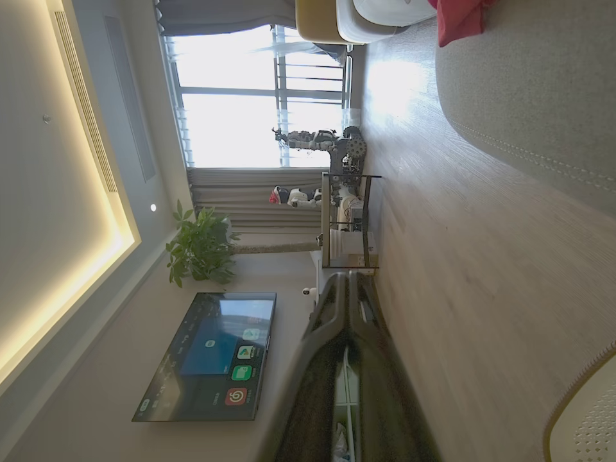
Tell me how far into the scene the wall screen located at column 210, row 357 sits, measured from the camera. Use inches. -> Approximately 92.2 inches.
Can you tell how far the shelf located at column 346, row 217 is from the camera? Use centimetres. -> The shelf located at column 346, row 217 sits about 296.7 centimetres away.
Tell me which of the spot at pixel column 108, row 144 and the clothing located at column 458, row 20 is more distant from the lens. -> The spot at pixel column 108, row 144 is the more distant one.
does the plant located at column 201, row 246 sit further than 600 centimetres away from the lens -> No
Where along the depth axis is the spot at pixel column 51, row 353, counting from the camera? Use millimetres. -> It's roughly 2550 millimetres from the lens.
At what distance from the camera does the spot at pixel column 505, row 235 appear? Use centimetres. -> It's 75.0 centimetres away.
